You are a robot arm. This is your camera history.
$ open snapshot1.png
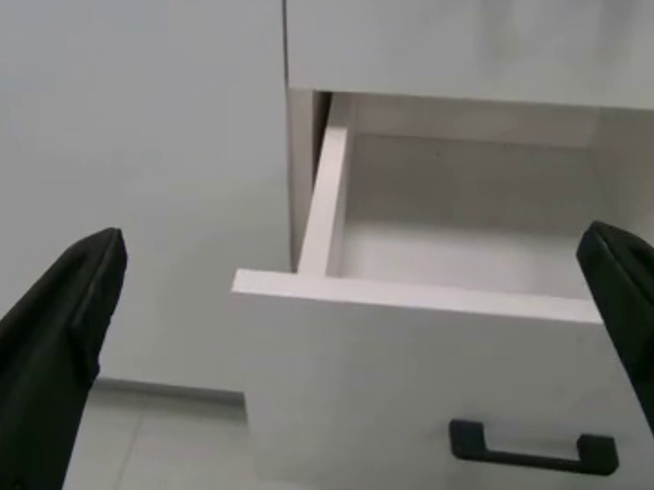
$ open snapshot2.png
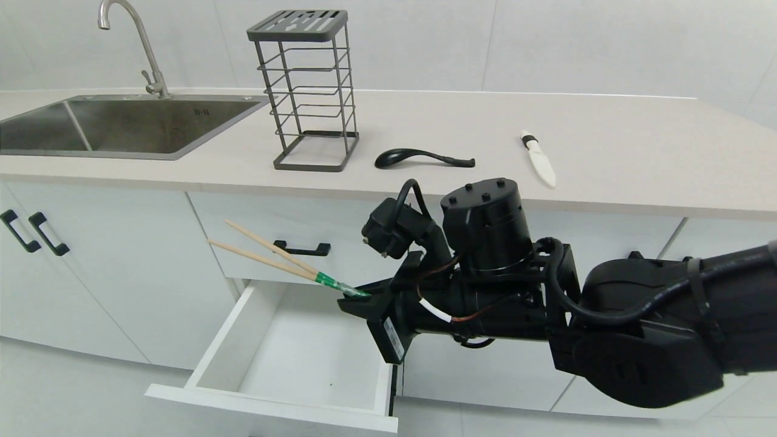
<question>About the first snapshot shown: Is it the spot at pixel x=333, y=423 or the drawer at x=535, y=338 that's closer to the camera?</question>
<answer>Out of the spot at pixel x=333, y=423 and the drawer at x=535, y=338, closest to the camera is the drawer at x=535, y=338.</answer>
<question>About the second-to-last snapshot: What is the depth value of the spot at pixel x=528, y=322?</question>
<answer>The spot at pixel x=528, y=322 lies at roughly 32.0 centimeters from the camera.</answer>
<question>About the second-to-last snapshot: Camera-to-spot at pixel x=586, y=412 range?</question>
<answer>The spot at pixel x=586, y=412 is at a depth of 35.9 centimeters.</answer>
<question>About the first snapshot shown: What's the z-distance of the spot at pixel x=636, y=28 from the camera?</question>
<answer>The spot at pixel x=636, y=28 is at a depth of 44.2 centimeters.</answer>
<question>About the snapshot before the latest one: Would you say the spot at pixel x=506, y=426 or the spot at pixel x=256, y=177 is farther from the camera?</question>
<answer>Comparing the spot at pixel x=256, y=177 and the spot at pixel x=506, y=426, the more distant object is the spot at pixel x=256, y=177.</answer>
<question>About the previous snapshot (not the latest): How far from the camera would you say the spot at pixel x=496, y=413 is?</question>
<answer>The spot at pixel x=496, y=413 appears at a camera distance of 37.1 centimeters.</answer>
